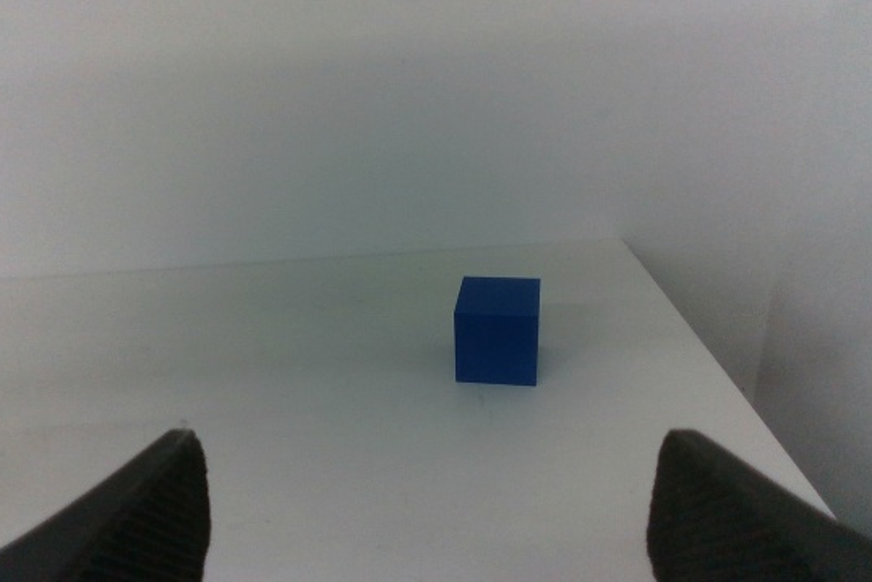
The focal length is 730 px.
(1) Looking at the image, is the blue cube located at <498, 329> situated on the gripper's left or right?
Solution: Looks like right.
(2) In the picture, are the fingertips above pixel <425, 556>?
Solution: Yes.
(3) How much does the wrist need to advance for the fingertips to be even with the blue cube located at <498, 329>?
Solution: Roughly 307 millimetres.
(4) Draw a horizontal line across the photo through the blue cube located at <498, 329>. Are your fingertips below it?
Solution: Yes.
